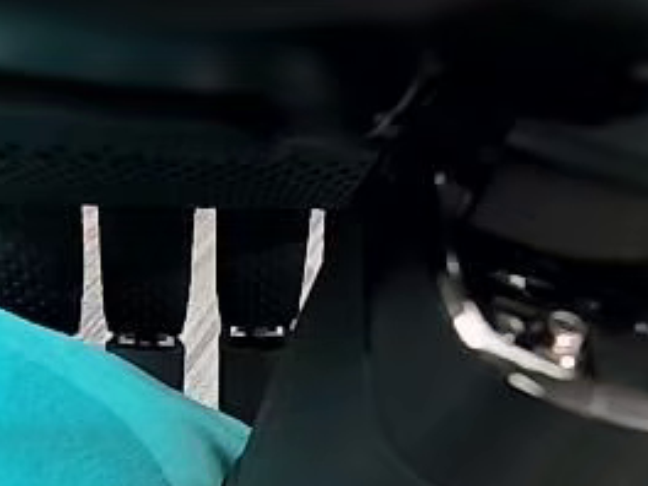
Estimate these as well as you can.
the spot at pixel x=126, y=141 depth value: 6.5 cm.
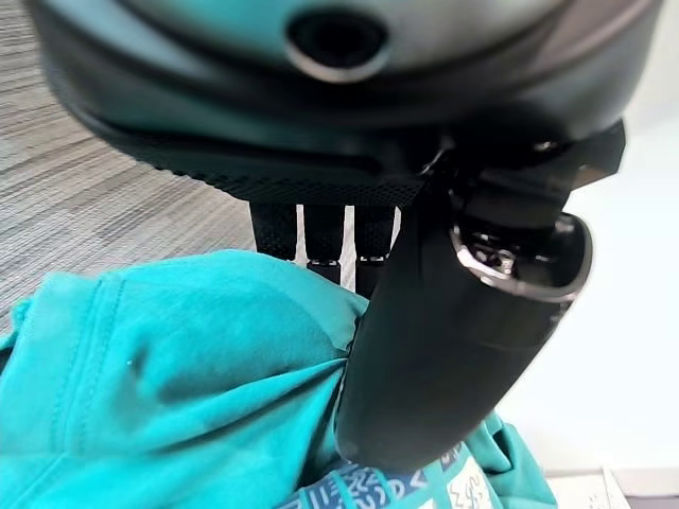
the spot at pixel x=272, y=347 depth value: 8.6 cm.
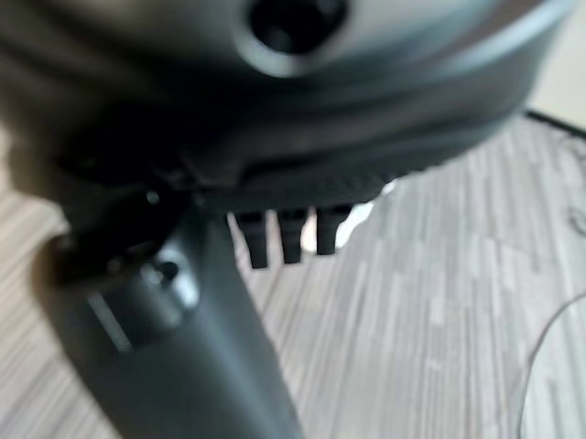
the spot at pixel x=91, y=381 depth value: 5.4 cm.
